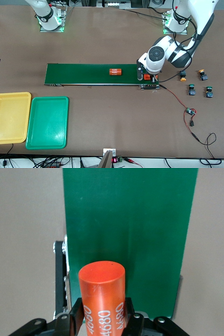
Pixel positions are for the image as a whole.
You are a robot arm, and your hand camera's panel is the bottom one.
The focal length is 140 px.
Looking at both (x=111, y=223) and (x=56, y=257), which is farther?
(x=56, y=257)

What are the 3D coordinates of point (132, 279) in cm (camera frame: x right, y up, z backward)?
(2.6, -3.5, -18.2)

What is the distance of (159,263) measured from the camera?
17.6cm

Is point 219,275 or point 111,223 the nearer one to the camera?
point 111,223

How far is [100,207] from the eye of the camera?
152mm

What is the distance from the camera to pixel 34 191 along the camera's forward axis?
0.207 metres

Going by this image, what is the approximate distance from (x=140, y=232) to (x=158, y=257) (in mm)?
41

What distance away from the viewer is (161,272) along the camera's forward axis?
181mm

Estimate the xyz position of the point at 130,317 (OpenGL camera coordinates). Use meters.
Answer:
(0.015, -0.054, -0.114)

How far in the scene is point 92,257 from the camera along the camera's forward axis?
6.64 inches

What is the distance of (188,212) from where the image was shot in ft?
0.517

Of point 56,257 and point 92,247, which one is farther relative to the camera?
point 56,257

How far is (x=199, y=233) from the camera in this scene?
0.245 meters

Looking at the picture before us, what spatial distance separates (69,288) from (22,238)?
0.126 metres

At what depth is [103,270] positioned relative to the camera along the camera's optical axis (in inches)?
5.08

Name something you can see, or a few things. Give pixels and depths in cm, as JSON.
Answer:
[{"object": "orange cylinder", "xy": [101, 294], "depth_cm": 11.5}]

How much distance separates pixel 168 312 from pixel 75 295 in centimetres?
14.0

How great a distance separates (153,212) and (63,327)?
0.143m
